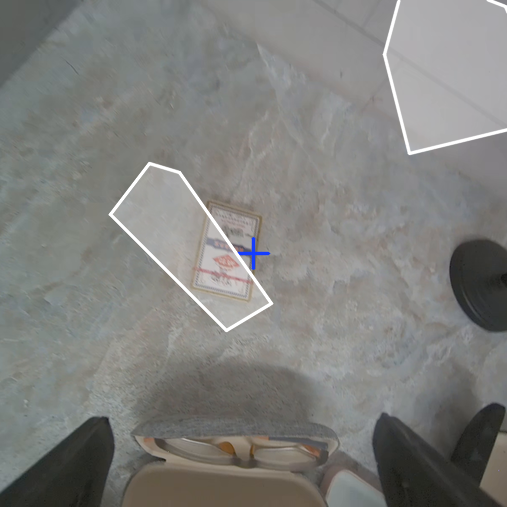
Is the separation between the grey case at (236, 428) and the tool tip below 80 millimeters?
No
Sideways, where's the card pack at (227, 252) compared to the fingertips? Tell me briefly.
My estimate is 16 millimeters to the left.
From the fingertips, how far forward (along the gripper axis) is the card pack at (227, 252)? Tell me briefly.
Something like 186 millimeters.
